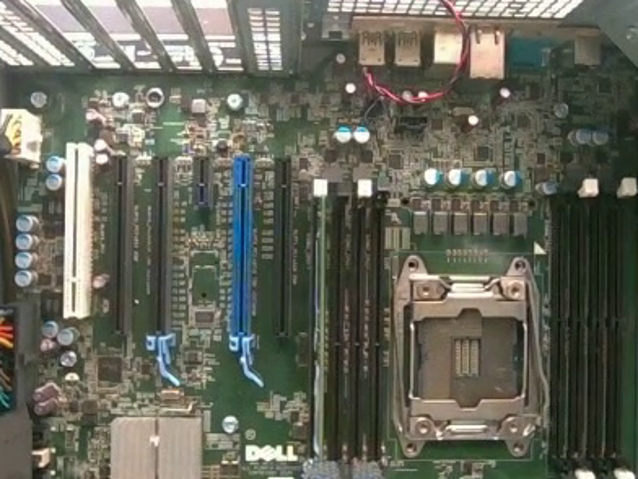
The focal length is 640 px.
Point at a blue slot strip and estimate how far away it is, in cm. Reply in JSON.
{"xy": [241, 341], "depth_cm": 32.2}
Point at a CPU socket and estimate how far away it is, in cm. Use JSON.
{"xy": [466, 354], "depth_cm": 33.4}
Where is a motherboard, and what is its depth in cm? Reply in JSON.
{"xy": [310, 285], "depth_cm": 33.3}
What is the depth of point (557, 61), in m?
0.339
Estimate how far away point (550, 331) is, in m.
0.337
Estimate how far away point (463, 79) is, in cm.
32.6
